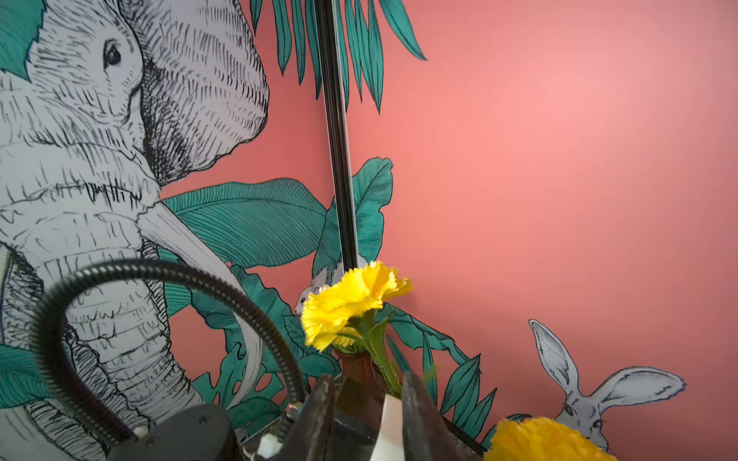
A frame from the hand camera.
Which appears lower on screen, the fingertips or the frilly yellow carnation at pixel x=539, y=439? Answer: the frilly yellow carnation at pixel x=539, y=439
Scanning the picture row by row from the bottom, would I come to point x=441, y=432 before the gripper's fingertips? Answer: yes
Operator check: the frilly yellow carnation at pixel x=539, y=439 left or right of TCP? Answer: right
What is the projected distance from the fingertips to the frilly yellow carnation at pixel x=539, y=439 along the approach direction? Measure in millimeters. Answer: 31 millimeters
